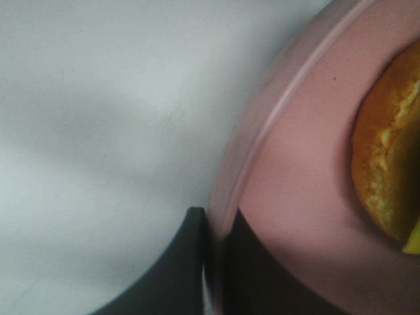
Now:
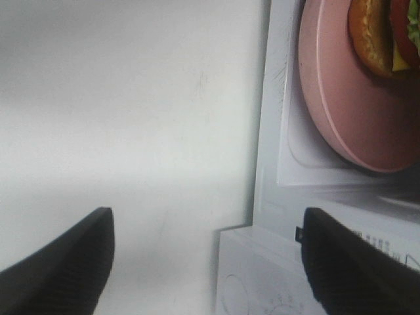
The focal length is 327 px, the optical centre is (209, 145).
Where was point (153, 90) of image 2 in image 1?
[85, 107]
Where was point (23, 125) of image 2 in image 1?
out of view
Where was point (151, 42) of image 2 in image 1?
[110, 38]
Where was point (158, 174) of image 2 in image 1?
[47, 227]
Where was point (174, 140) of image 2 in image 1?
[92, 186]
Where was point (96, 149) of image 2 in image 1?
out of view
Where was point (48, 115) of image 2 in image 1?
out of view
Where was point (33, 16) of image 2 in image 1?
out of view
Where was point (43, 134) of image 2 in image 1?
out of view
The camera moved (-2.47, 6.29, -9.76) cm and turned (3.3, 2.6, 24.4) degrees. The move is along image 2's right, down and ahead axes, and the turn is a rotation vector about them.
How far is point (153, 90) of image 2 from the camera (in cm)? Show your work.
In image 1: (85, 107)
Lens distortion: small
With the camera's turn undone = (85, 107) rotated by (-3.3, -2.6, -24.4) degrees = (67, 184)
Parallax in y = 184 - 90 = 94 px
Pixels from centre = 184 - 145 = 39 px
Depth = (focal length · move down - pixels from centre · move ahead) / parallax = (327 · 6.29 - 39 · (-9.76)) / 94 = (2056.83 - (-380.64)) / 94 = 2437.47 / 94 = 25.9 cm
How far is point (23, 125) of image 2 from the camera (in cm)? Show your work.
In image 1: out of view, so can't triangulate
Depth by eye ≈ 21.6 cm
